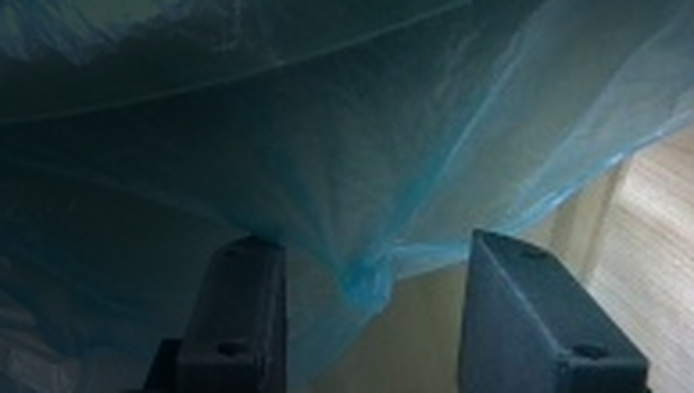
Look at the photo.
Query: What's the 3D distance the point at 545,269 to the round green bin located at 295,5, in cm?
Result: 4.3
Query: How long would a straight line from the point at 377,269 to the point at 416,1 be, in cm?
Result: 5.6
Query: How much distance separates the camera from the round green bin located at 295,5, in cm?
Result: 8.2
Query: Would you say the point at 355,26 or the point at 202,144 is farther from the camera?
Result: point at 202,144
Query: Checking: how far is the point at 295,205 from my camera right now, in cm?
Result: 10.1
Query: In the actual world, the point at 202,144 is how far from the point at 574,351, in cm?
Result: 5.7
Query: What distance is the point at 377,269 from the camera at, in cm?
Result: 13.1
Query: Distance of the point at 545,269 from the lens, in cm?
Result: 9.6
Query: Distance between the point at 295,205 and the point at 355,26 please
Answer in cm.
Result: 2.6
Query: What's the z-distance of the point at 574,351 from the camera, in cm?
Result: 7.8
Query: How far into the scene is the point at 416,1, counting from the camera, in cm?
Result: 8.6
